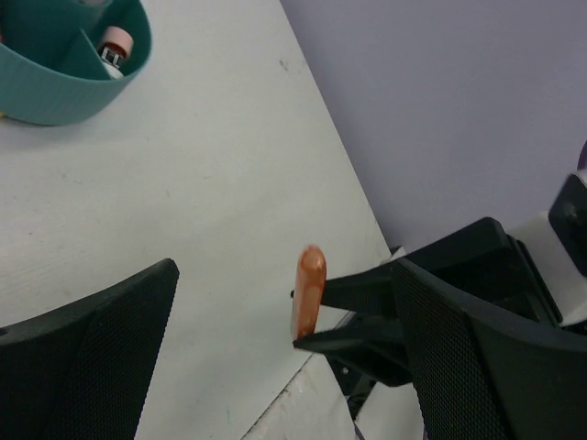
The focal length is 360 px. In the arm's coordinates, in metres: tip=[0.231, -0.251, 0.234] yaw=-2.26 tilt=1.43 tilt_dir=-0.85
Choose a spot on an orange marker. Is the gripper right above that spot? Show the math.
Orange marker: pixel (310, 275)
Where the gripper would land: (70, 348)
Error right in the picture ≈ 0.013 m
Error up in the picture ≈ 0.005 m
Picture right, in the arm's axes = (cos(yaw), sin(yaw)) = (cos(-2.26), sin(-2.26)) = (-0.636, -0.772)
Picture up, in the arm's axes = (-sin(yaw), cos(yaw)) = (0.772, -0.636)
Move = error right × picture right + error up × picture up = 0.013 × (-0.636, -0.772) + 0.005 × (0.772, -0.636) = (-0.004, -0.013) m
Goal = tip + move = (0.231, -0.251) + (-0.004, -0.013) = (0.227, -0.264) m
Distance to move = √((-0.004)² + (-0.013)²) = 0.014 m
Lined up (within 0.02 m)? 0.014 < 0.02, so yes
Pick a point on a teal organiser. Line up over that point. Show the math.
Teal organiser: pixel (56, 82)
Where the gripper would land: (70, 348)
Error right in the picture ≈ -0.086 m
Error up in the picture ≈ 0.156 m
Picture right, in the arm's axes = (cos(yaw), sin(yaw)) = (cos(-2.26), sin(-2.26)) = (-0.636, -0.772)
Picture up, in the arm's axes = (-sin(yaw), cos(yaw)) = (0.772, -0.636)
Move = error right × picture right + error up × picture up = -0.086 × (-0.636, -0.772) + 0.156 × (0.772, -0.636) = (0.175, -0.033) m
Goal = tip + move = (0.231, -0.251) + (0.175, -0.033) = (0.406, -0.284) m
Distance to move = √(0.175² + (-0.033)²) = 0.178 m
Lined up already (within 0.02 m)? 0.178 ≥ 0.02, so no
